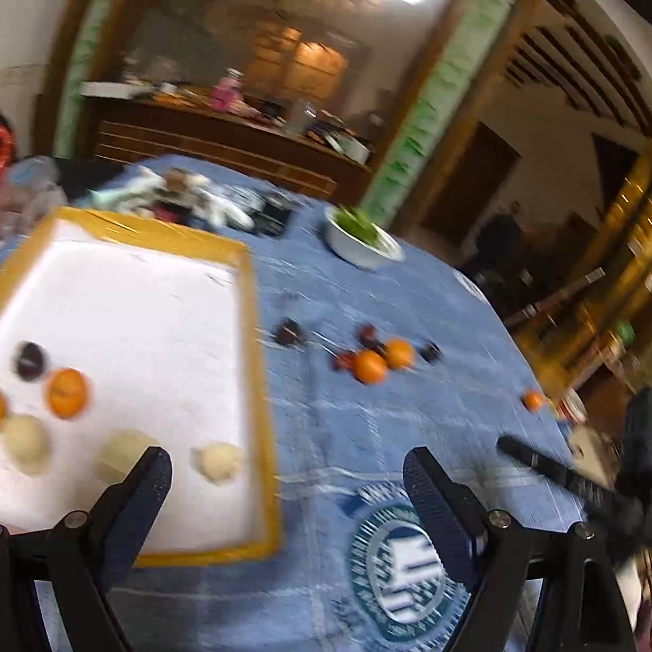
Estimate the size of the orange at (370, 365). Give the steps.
True span ~ 3.4 cm
Opposite edges: (370, 350), (370, 384)
Span in the image = 384 - 350 = 34 px
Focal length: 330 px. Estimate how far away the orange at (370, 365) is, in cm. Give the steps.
Distance = focal length * true span / span in the image = 330 * 3.4 / 34 = 33.0 cm
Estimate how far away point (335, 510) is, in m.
0.22
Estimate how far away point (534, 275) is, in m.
2.79
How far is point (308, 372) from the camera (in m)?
0.31
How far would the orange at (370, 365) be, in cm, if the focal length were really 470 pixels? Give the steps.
Distance = focal length * true span / span in the image = 470 * 3.4 / 34 = 47.0 cm
